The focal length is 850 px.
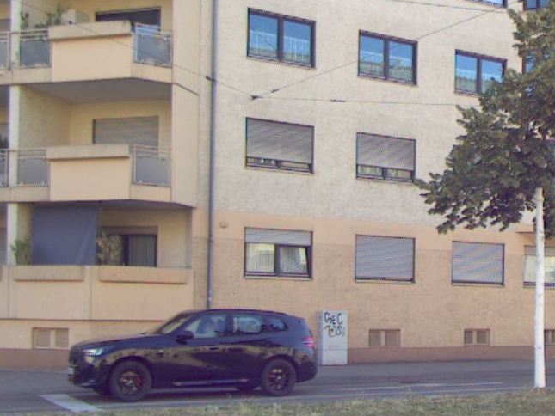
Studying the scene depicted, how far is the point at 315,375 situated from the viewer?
1691 cm

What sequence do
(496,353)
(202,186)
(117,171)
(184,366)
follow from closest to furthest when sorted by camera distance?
(184,366) → (117,171) → (202,186) → (496,353)

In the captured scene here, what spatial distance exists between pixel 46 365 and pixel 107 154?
16.5ft

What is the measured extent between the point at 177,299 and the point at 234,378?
18.4ft

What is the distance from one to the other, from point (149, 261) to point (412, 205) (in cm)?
787

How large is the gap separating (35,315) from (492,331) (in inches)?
514

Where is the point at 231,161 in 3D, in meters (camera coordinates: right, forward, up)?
(-1.13, 22.54, 1.14)

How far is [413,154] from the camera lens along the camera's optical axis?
2477 cm

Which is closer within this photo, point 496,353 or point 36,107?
point 36,107

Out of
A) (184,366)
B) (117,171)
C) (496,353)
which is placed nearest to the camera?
(184,366)

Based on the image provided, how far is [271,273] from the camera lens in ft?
74.4

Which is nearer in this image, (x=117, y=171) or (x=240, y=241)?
(x=117, y=171)

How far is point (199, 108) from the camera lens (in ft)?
73.3

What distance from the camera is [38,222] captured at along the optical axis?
2186cm

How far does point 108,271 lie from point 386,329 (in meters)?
7.97

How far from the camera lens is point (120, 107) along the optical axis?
2343 cm

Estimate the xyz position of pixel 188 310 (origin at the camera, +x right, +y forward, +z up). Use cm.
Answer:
(-221, 2166, -251)

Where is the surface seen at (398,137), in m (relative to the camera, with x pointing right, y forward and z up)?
(3.52, 24.60, 1.95)

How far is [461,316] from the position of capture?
24.9m

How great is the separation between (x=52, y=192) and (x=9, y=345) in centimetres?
372

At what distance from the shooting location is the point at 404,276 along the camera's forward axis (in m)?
24.2

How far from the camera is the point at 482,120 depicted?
1304cm
